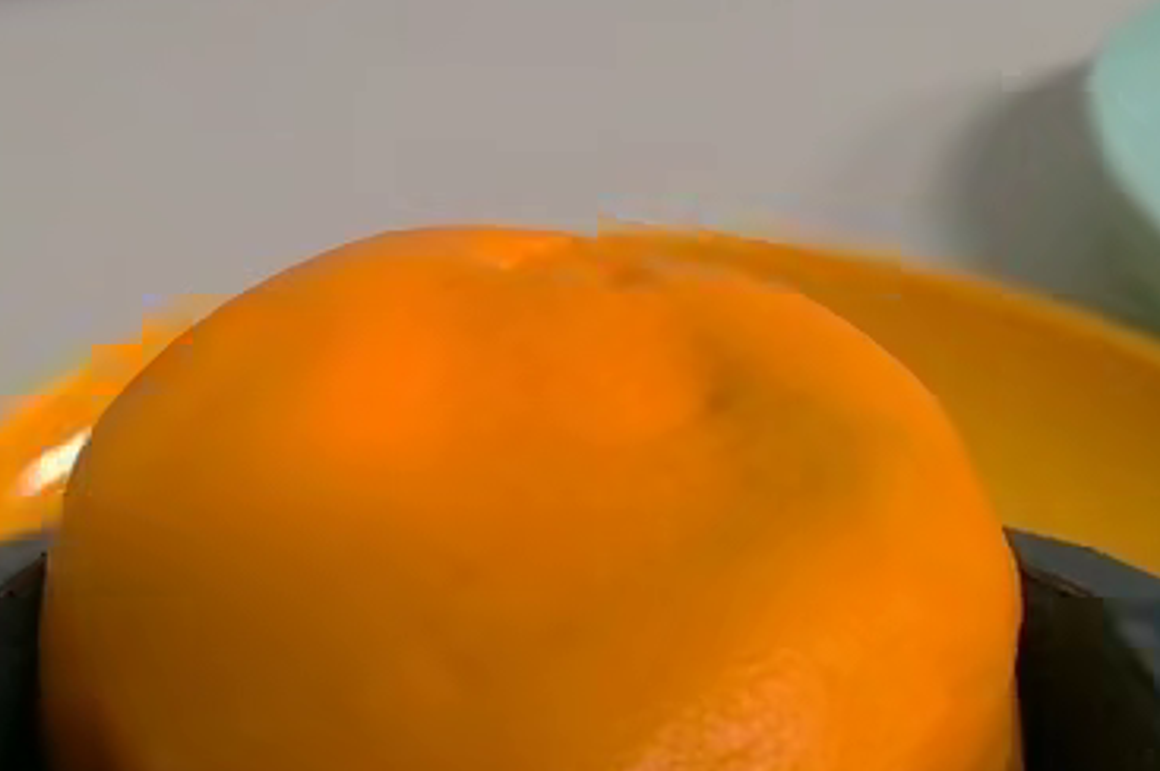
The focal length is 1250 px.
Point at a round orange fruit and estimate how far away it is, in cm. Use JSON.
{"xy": [532, 617], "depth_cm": 6.6}
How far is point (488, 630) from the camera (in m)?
0.065
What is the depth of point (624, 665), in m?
0.064
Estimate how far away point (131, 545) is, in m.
0.074
